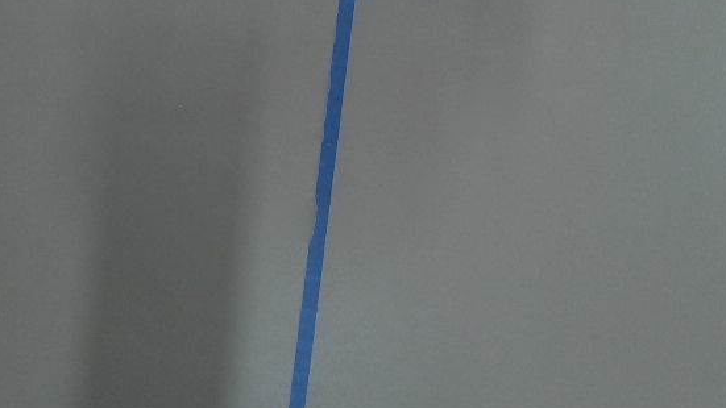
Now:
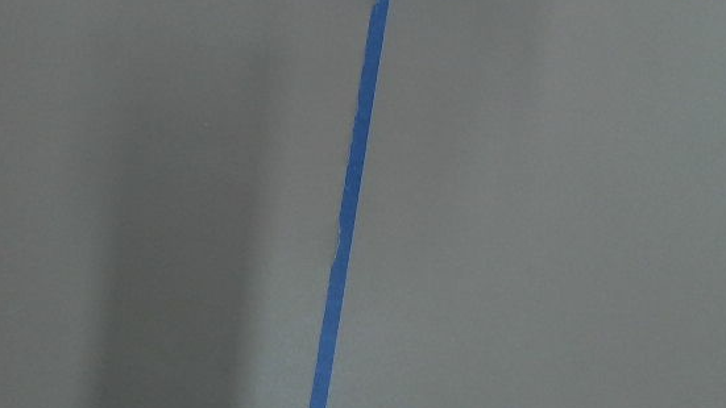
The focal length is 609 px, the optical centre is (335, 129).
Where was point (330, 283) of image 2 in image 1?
[308, 260]
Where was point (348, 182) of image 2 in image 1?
[323, 159]
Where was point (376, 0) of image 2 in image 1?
out of view
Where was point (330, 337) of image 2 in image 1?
[309, 313]
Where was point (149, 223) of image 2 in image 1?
[126, 206]
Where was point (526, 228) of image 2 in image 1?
[501, 199]
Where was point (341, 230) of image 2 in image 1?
[318, 208]
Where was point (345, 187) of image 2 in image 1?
[320, 164]
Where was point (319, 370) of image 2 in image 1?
[300, 346]
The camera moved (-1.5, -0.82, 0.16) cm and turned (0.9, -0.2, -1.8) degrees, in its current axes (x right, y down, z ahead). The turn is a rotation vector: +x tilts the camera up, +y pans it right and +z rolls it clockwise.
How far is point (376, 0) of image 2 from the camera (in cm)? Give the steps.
In image 1: out of view, so can't triangulate
Estimated depth ≈ 37.1 cm
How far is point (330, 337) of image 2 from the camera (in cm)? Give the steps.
In image 1: (309, 313)
Lens distortion: small
With the camera's turn undone = (309, 313) rotated by (-0.9, 0.2, 1.8) degrees = (305, 323)
Parallax in x = 305 - 330 = -25 px
Pixels from centre = 305 - 335 = -30 px
Depth = (focal length × move right - pixels from centre × move ahead) / parallax = (609 × (-1.5) - (-30) × 0.16) / (-25) = (-913.5 - (-4.8)) / (-25) = -908.7 / (-25) = 36.3 cm
